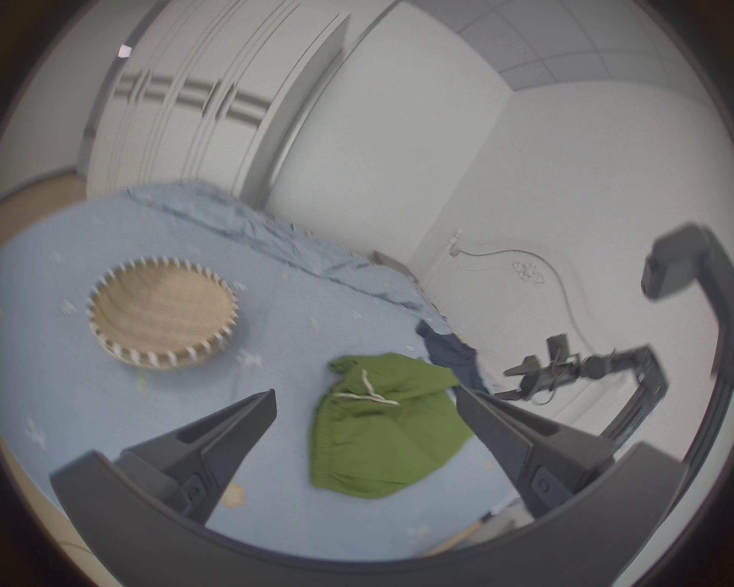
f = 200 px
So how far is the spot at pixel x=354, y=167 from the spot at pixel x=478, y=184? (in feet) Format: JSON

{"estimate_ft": 3.6}

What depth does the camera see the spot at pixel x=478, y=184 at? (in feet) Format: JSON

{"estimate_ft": 4.8}

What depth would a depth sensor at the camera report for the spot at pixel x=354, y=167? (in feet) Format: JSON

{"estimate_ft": 5.1}

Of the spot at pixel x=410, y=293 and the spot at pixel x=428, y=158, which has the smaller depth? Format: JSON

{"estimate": "spot at pixel x=410, y=293"}

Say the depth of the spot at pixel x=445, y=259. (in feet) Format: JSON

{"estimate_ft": 5.0}

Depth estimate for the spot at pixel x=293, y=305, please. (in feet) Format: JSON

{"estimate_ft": 1.9}

